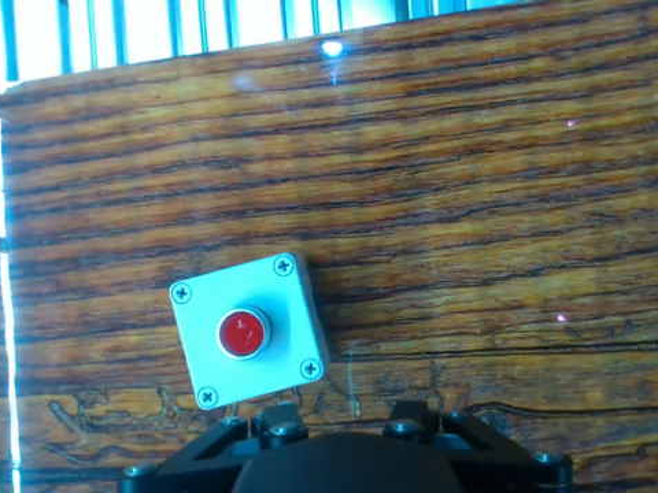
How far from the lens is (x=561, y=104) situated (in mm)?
401

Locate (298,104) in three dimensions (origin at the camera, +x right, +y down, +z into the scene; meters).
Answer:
(-0.021, -0.096, 0.417)

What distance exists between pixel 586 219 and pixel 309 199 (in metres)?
0.18

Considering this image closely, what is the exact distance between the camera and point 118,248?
0.43 m

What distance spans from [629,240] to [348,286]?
0.19 m

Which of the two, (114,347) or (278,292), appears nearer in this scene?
(278,292)

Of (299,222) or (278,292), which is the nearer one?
(278,292)

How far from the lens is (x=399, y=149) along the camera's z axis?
41.1 cm

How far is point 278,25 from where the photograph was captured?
1.382ft

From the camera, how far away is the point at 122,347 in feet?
1.40

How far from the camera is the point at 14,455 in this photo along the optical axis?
1.423 ft

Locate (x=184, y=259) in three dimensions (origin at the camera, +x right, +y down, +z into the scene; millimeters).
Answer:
(-98, 9, 424)

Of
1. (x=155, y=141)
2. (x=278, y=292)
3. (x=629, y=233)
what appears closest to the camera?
(x=278, y=292)

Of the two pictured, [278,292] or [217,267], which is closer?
[278,292]

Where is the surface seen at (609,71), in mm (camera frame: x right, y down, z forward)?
(183, -114, 398)

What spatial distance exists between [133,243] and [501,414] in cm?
27.1

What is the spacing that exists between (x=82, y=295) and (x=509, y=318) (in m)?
0.29

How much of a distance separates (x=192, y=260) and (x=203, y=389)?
11.1 cm

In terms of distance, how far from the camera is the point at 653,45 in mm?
395

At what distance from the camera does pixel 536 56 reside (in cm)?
40.3

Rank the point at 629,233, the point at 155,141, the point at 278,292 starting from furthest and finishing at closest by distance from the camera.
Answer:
the point at 155,141 > the point at 629,233 > the point at 278,292

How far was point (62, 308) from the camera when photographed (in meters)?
0.43

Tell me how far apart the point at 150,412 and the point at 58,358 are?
0.07m
